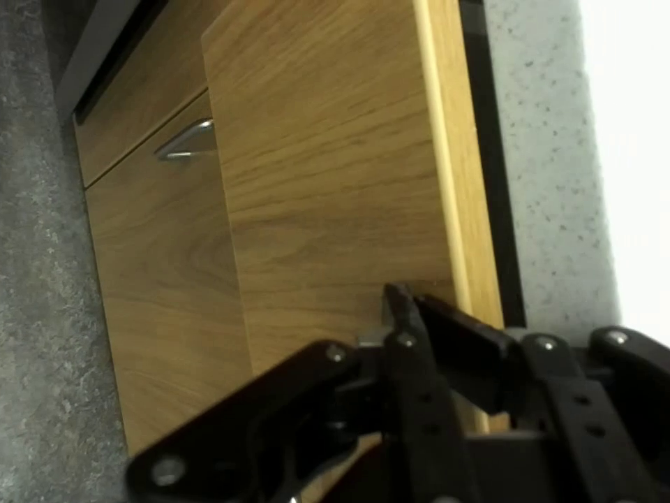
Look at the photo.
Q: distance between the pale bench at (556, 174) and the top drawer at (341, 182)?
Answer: approx. 7 centimeters
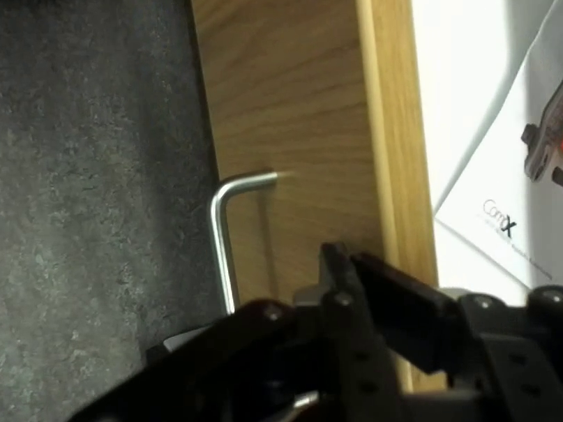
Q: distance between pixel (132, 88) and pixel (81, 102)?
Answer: approx. 10 centimeters
